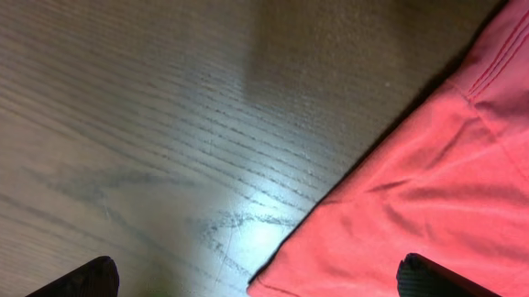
[request] How far is the red cloth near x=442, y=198 from the end of the gripper fingers? Round it. Use a full sentence.
[reply] The Euclidean distance from the gripper fingertips to the red cloth is 14 centimeters.
